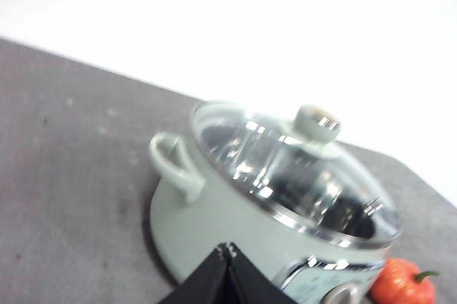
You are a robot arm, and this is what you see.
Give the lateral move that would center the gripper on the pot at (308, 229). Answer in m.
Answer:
right by 0.06
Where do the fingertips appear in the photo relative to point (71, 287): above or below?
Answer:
above
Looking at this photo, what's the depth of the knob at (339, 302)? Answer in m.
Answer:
0.30
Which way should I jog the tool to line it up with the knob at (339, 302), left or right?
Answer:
right
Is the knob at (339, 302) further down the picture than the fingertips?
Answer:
yes
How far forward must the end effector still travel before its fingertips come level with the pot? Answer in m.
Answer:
0.12
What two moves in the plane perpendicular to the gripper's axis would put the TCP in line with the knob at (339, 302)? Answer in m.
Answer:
right by 0.10 and down by 0.13
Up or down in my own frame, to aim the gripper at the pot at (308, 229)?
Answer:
down
